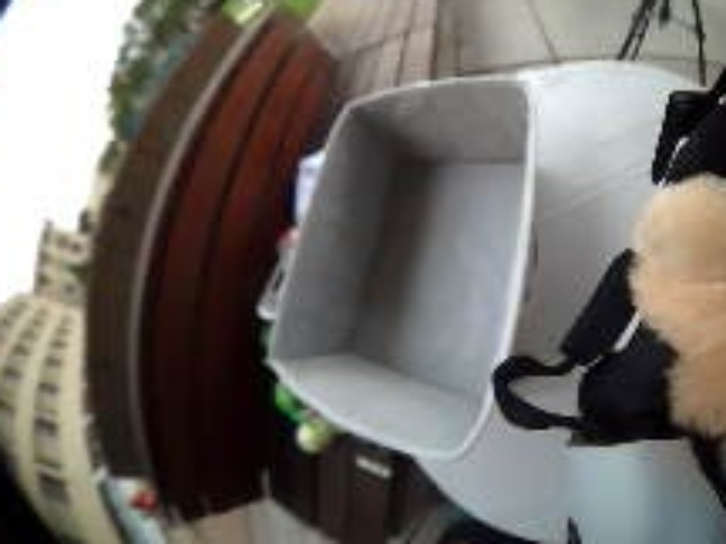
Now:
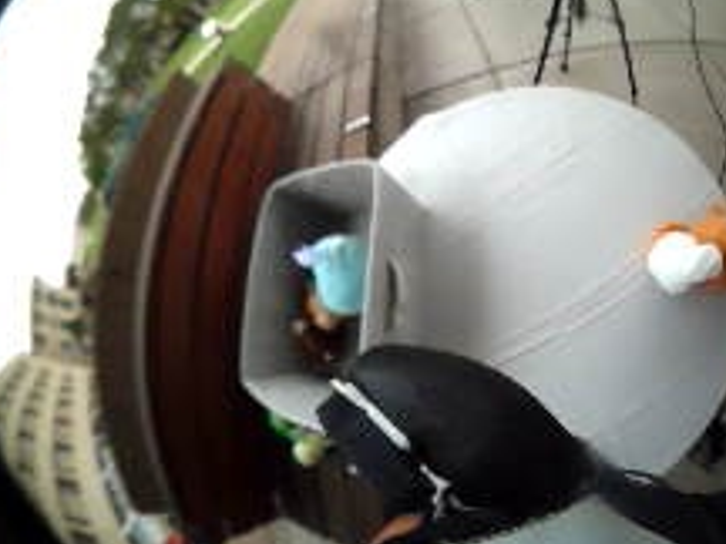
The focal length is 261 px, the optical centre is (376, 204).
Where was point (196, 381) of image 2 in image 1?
[196, 343]
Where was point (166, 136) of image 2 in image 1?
[201, 74]
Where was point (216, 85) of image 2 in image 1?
[263, 31]
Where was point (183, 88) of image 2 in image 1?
[225, 31]
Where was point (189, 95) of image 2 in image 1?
[231, 37]
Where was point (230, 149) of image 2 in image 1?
[269, 96]
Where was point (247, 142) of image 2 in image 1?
[288, 93]
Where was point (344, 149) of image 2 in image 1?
hidden
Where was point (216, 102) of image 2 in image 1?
[261, 48]
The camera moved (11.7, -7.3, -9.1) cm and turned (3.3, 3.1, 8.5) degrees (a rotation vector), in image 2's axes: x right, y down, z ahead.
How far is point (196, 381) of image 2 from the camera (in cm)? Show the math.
In image 1: (196, 343)
Lens distortion: too large to triangulate
Depth ≈ 75.1 cm
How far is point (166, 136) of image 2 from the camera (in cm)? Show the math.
In image 1: (201, 74)
Lens distortion: too large to triangulate
Depth ≈ 107.2 cm
